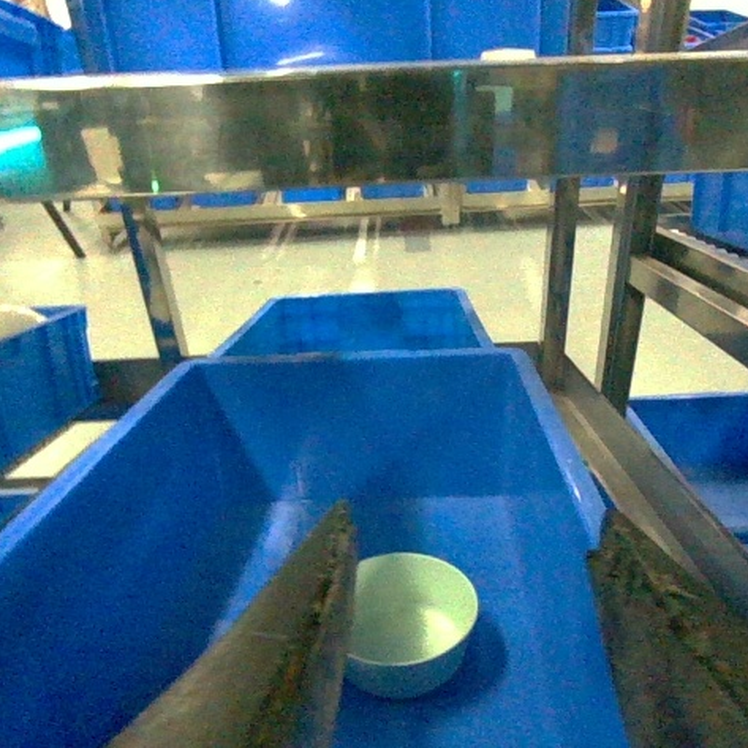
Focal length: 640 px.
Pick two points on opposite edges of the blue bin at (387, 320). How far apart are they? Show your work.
Physical span ~ 33.3 cm
Opposite edges: (243, 326), (478, 317)
Apparent span = sqrt((478 - 243)**2 + (326 - 317)**2) = 235 px
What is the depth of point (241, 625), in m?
0.072
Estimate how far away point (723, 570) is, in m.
0.580
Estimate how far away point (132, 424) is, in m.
0.510
